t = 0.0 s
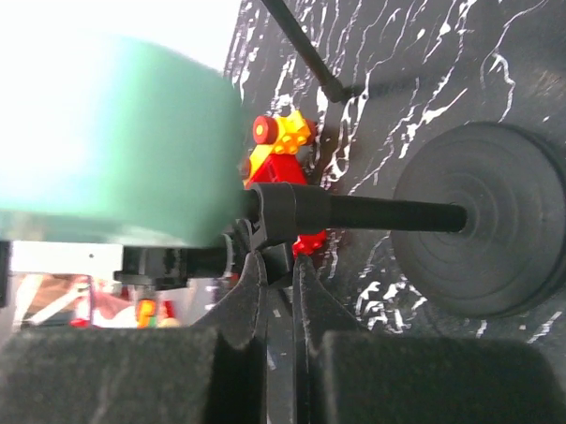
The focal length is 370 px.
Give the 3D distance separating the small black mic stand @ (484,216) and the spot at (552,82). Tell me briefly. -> approx 3.1 inches
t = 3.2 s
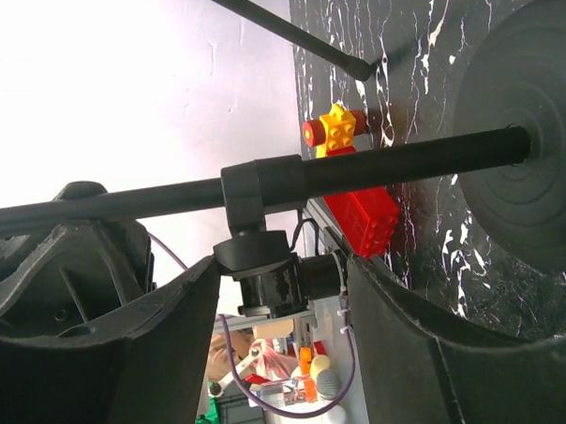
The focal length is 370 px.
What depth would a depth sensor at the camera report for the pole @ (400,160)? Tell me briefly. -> Close to 5.6 inches.
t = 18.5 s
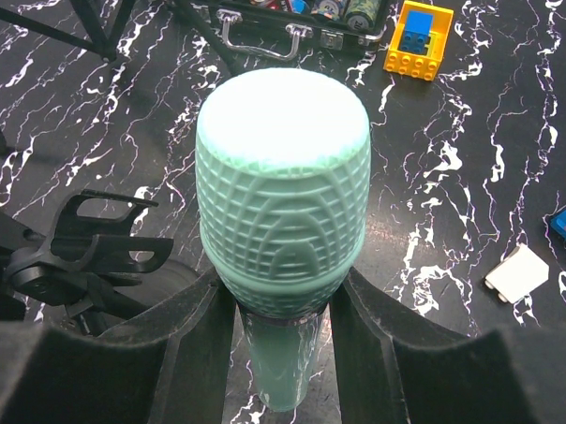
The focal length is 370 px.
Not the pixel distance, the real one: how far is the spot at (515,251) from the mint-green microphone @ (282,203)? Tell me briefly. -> roughly 14.4 inches
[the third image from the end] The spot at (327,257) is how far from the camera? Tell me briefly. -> It's about 13.6 inches away.
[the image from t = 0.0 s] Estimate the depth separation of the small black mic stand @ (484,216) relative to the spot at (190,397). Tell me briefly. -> Close to 6.6 inches.
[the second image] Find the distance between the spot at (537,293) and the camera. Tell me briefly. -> Somewhere near 7.3 inches.
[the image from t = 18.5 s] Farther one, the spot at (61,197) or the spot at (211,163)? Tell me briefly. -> The spot at (61,197), it's more distant.
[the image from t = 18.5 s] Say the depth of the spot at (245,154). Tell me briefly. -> Close to 2.7 inches.
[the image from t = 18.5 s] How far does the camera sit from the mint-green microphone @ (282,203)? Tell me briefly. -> That's 2.8 inches.
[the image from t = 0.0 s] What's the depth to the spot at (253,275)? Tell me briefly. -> The camera is 4.6 inches from the spot at (253,275).
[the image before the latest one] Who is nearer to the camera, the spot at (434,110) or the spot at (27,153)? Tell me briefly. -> Looks like the spot at (434,110).
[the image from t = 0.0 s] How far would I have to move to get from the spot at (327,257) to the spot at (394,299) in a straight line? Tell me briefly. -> Estimated: 3.4 inches.
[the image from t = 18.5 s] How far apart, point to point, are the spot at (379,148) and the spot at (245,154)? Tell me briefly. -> I'd say 14.8 inches.
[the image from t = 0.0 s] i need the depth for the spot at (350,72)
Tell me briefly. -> Estimated at 13.2 inches.
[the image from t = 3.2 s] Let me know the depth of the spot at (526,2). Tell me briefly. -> Roughly 6.6 inches.
